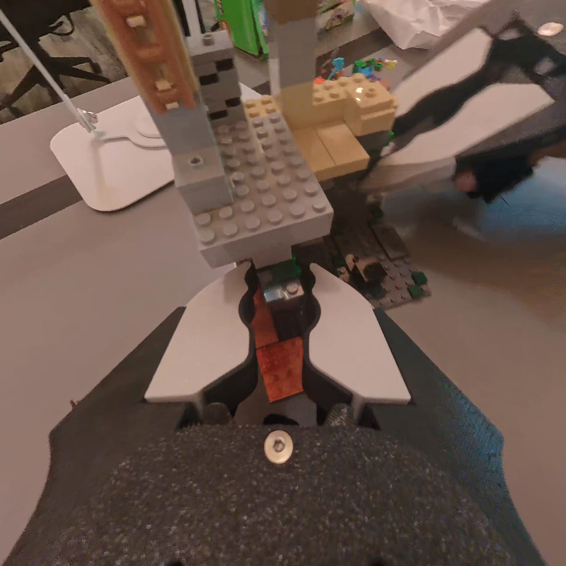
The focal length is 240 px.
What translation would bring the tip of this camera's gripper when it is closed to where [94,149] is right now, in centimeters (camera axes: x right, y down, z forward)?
(-20.2, -13.4, 11.2)

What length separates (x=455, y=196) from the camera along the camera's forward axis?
8.17 inches

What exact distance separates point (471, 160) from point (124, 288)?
0.24m

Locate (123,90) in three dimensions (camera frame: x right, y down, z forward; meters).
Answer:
(-0.212, -0.255, 0.315)

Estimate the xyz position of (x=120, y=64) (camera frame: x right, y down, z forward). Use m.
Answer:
(-1.257, -1.695, 1.839)

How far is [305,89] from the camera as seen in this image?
3.93 inches

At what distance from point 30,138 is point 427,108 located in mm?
413

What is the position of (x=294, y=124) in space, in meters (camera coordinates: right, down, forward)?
(0.005, -0.075, 0.113)

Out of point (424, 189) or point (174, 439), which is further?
point (424, 189)

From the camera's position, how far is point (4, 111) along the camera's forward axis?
1630 millimetres

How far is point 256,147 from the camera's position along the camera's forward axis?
3.89 inches

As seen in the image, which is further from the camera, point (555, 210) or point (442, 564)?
point (555, 210)

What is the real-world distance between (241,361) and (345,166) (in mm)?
94

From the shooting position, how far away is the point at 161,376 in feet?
0.22

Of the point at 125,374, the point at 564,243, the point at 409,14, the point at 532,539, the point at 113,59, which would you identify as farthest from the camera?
the point at 113,59

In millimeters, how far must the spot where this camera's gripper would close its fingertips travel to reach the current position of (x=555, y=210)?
237

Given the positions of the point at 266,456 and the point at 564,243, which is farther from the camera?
the point at 564,243

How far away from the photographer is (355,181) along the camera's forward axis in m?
0.16

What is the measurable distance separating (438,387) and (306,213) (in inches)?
2.61

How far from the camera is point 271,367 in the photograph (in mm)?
145

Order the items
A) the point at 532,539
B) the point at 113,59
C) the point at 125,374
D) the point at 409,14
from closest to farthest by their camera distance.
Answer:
the point at 125,374 < the point at 532,539 < the point at 409,14 < the point at 113,59

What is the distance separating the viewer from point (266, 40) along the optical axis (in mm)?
312

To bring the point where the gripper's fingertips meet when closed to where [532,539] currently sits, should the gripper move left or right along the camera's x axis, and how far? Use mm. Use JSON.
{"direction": "right", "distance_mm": 120}

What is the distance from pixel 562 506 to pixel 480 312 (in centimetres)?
10.1

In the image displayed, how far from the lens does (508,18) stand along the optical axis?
0.13 m

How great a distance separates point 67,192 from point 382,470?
325mm

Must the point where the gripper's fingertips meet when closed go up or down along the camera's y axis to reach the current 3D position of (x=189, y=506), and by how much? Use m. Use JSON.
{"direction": "down", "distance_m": 0.048}
